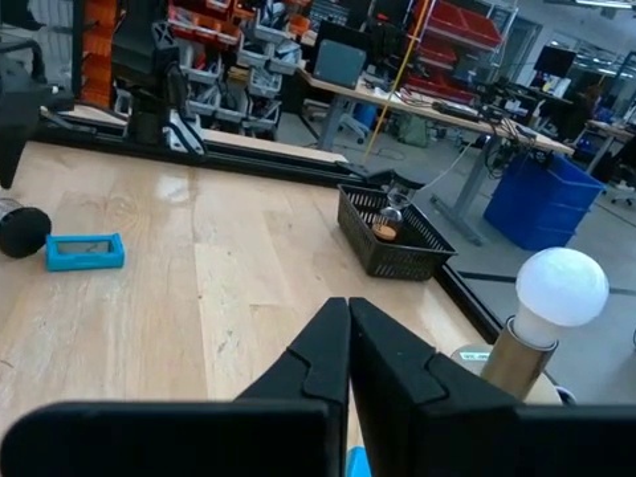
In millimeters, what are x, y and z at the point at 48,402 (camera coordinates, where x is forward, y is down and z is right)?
(264, 104, -171)

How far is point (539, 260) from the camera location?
32.3cm

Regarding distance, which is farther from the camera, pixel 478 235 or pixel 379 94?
pixel 478 235

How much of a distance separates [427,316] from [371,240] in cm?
10.4

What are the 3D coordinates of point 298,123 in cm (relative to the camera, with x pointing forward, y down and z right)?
(372.4, -99.4, -17.0)

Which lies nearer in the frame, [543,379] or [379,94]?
[543,379]

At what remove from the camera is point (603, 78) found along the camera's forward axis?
15.315ft

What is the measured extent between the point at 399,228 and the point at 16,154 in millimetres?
452

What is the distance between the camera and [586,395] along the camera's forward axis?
6.105ft

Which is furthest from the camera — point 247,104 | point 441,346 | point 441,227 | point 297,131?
point 297,131

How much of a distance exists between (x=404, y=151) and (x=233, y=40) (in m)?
2.563

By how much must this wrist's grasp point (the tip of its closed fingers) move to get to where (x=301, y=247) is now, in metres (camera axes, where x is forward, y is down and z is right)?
(0.417, -0.008, -0.028)

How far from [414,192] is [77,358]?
1.414 feet

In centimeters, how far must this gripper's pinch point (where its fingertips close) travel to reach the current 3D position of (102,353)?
26.5

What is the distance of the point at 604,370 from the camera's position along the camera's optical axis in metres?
2.064

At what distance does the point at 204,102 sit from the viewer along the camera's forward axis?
2086mm

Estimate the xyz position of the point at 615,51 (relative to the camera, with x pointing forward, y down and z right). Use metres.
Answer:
(4.684, -2.014, 3.189)

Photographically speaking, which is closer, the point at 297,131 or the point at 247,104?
the point at 247,104

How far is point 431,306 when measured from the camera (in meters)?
0.498

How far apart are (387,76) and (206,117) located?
1317 millimetres

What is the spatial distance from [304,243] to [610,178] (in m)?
5.749

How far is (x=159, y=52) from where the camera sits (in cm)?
53.8

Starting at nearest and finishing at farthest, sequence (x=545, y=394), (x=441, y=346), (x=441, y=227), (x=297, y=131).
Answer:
(x=545, y=394), (x=441, y=346), (x=441, y=227), (x=297, y=131)

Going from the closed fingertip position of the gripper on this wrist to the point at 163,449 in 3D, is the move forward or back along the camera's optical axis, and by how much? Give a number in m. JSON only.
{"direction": "back", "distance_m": 0.074}

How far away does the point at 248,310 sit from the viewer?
0.396 metres

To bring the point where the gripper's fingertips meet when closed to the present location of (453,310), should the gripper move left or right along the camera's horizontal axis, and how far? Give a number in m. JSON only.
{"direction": "right", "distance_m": 0.151}

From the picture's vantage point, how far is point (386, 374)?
0.071m
